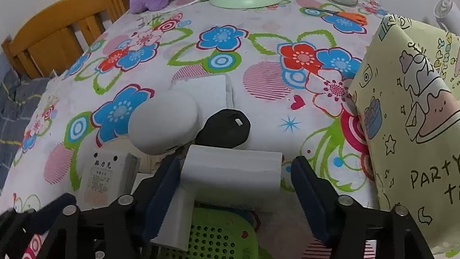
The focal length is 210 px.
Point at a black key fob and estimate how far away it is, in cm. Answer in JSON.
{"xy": [226, 128], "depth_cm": 13.8}
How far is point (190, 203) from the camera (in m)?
0.118
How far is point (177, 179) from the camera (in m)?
0.106
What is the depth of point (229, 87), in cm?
18.7
